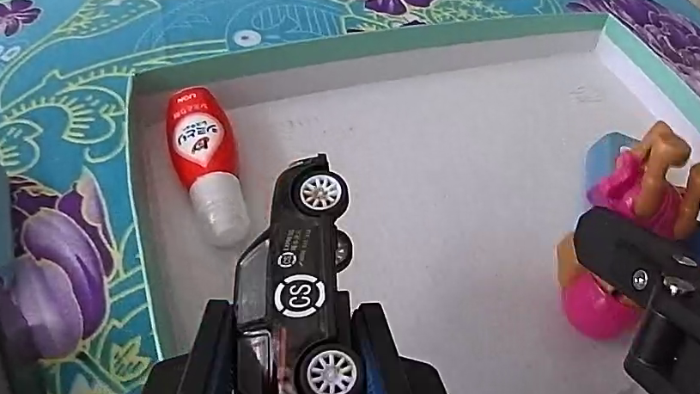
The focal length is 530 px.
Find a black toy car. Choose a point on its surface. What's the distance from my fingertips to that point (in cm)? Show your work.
Where the fingertips would meet: pixel (287, 315), depth ≈ 13.1 cm
Black toy car: pixel (300, 376), depth ≈ 9.9 cm
Ahead = object depth - fingertip depth = 9.9 - 13.1 = -3.2 cm
Right of the fingertips ≈ 0.3 cm
Down from the fingertips ≈ 0.4 cm
Straight-line distance = sqrt(ahead^2 + right^2 + down^2) = sqrt((-3.2)^2 + 0.3^2 + 0.4^2) = 3.2 cm
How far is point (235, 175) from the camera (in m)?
0.20
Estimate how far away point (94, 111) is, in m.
0.25
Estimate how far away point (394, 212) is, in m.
0.21
